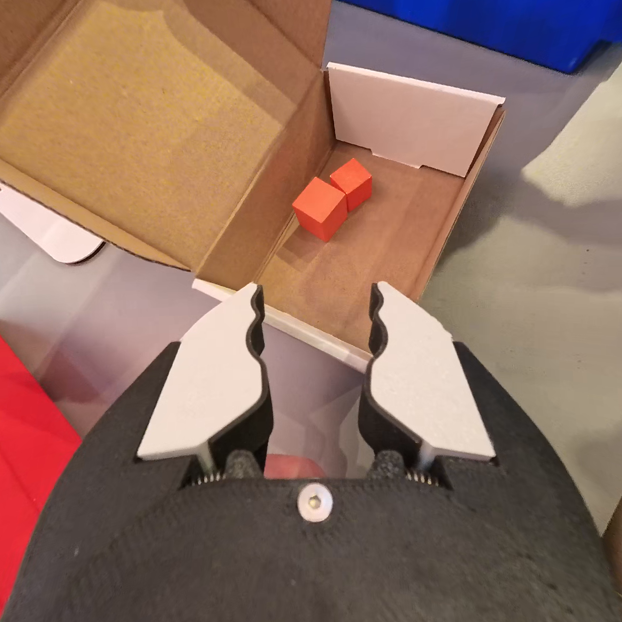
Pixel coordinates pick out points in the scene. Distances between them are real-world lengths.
Euclidean distance pixel 48,386 to pixel 122,135: 19.2 cm
pixel 1,223 rearward offset from pixel 162,166: 13.2 cm
lens-to-pixel 249,612 distance: 3.9 cm
viewer distance to pixel 171,92: 14.3 cm
farther item, pixel 48,386 vs pixel 122,135: pixel 48,386
spatial distance pixel 1,223 to pixel 171,92: 26.3 cm
